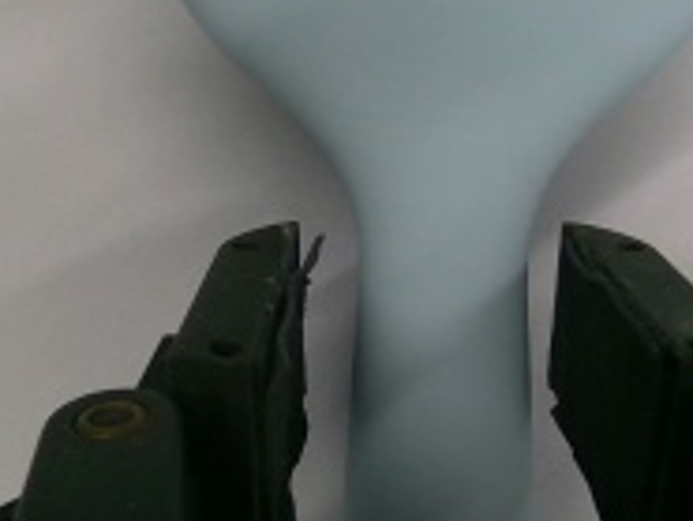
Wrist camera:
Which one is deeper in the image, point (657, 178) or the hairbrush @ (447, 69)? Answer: point (657, 178)
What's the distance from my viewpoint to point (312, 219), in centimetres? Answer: approx. 12.4 centimetres
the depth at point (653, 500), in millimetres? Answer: approx. 75 millimetres
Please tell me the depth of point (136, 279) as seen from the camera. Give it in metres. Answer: approx. 0.126 metres
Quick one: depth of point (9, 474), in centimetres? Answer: approx. 12.7 centimetres
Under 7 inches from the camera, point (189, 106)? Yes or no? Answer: yes
